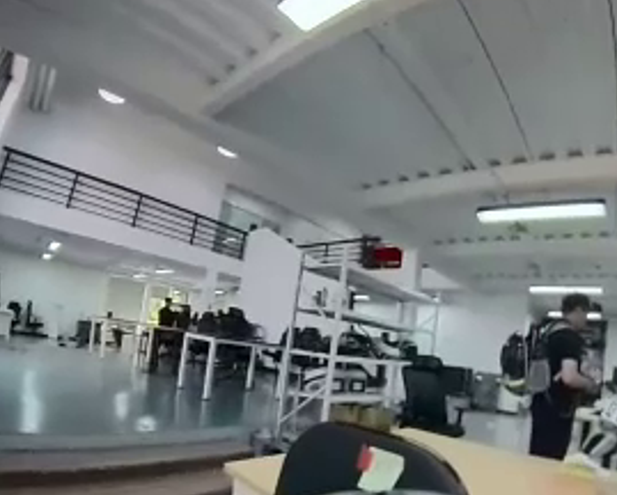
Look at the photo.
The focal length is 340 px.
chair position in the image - (363,464)
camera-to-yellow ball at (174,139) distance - can't see any yellow ball
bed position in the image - not in this picture
